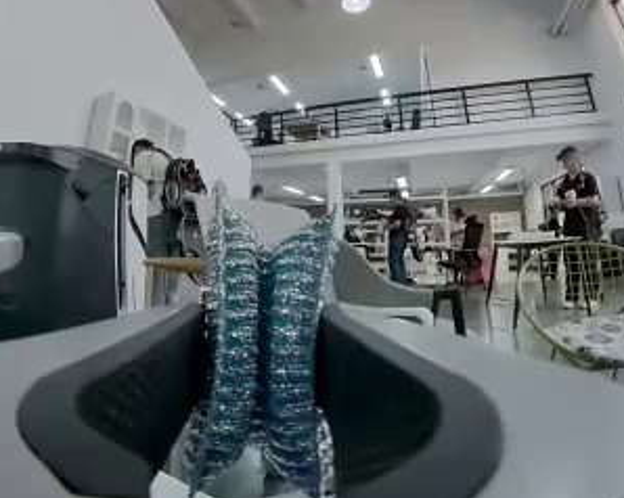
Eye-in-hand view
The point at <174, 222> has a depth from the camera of 180 cm.
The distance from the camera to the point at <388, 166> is 520 cm.
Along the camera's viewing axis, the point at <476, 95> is 448 cm out.
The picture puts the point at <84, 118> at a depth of 182 cm.
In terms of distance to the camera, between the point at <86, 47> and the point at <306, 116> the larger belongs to the point at <306, 116>.
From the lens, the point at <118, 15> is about 191 cm away.
